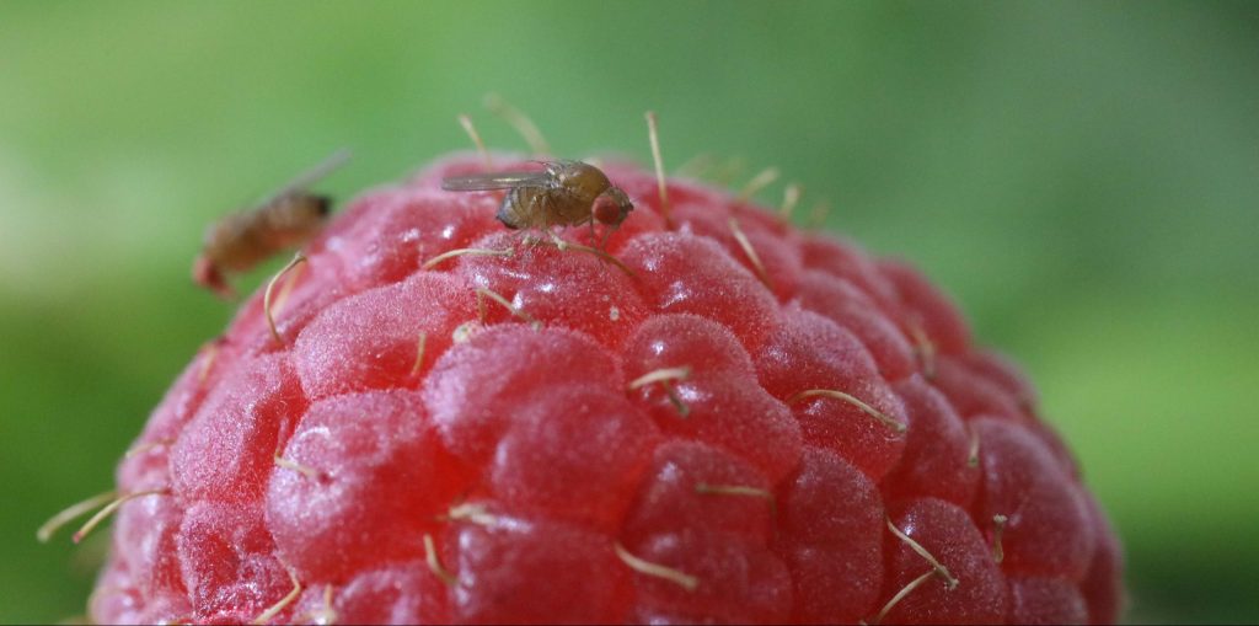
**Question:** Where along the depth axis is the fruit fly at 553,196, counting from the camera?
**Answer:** Approximately 3 cm.

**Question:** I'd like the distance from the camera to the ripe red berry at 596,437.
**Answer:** 3 cm, roughly.

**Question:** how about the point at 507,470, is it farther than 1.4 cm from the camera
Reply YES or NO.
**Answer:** YES

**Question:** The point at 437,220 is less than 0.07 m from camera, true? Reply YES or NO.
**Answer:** YES

